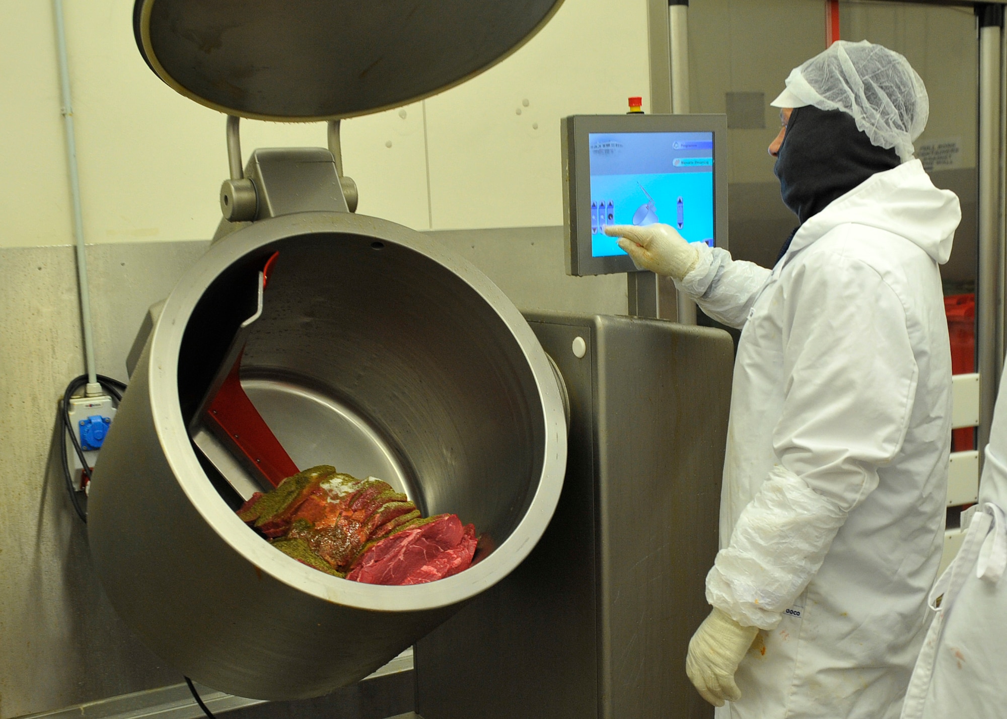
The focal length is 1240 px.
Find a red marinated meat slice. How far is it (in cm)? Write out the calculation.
Location: (418, 554)
Edge pixels: (346, 575), (474, 536)
Apparent size = sqrt((474 - 346)^2 + (575 - 536)^2) = 134 px
Physical size: about 20.6 cm
Depth = focal length * physical size / apparent size = 1240 * 20.6 / 134 = 190.6 cm
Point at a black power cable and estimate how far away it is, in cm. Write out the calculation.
Location: (69, 429)
Edge pixels: (76, 514), (97, 374)
Apparent size = sqrt((97 - 76)^2 + (514 - 374)^2) = 142 px
Physical size: about 29.1 cm
Depth = focal length * physical size / apparent size = 1240 * 29.1 / 142 = 254.1 cm
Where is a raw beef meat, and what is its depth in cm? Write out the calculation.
Location: (358, 529)
Edge pixels: (247, 501), (471, 556)
Apparent size = sqrt((471 - 247)^2 + (556 - 501)^2) = 231 px
Physical size: about 37.0 cm
Depth = focal length * physical size / apparent size = 1240 * 37.0 / 231 = 198.6 cm
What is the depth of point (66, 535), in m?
2.566
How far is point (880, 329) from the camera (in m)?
1.940
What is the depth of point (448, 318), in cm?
205.3
